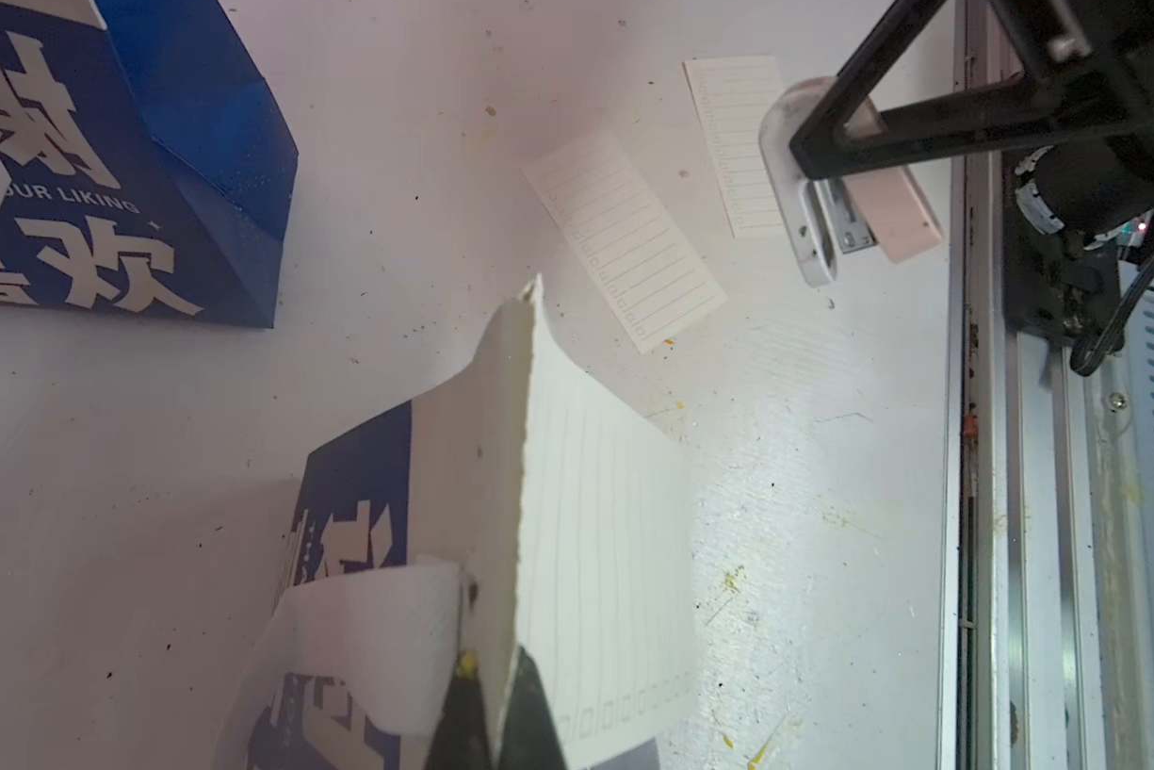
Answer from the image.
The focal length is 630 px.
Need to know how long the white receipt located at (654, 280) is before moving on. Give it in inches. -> about 5.4 inches
